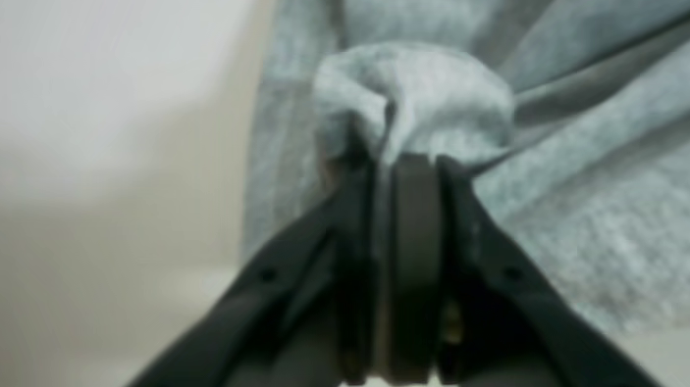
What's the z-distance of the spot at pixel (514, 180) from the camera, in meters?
0.151 meters
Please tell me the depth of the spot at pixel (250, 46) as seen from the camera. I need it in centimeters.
22.9 centimeters
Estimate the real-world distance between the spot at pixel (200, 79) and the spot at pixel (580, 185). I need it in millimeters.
168 millimeters
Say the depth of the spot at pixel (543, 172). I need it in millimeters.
150 millimeters
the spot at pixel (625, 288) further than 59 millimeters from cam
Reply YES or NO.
YES
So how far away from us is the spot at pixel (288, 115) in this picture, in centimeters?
20.3 centimeters
